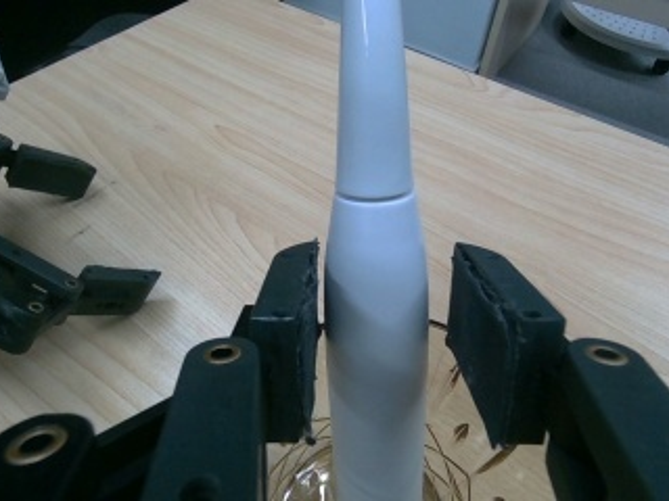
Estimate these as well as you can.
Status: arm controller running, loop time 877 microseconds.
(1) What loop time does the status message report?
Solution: 877 microseconds
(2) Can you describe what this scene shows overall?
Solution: A smooth white tapered object stands upright between two dark gripper fingers, above what looks like a clear, patterned glass item. They are on or over a light wood-grain table. Parts of another dark gripper or similar mechanism are visible on the left, with a grey floor in the background.
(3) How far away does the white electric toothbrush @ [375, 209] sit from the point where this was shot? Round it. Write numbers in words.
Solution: eight centimetres
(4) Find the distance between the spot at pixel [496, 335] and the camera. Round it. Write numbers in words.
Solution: eight centimetres
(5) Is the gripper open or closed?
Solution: The gripper is open, with its fingers apart on either side of an object.
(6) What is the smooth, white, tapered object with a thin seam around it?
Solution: Looks like an electric toothbrush
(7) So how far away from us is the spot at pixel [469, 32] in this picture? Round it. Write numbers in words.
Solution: one hundred twenty-five centimetres
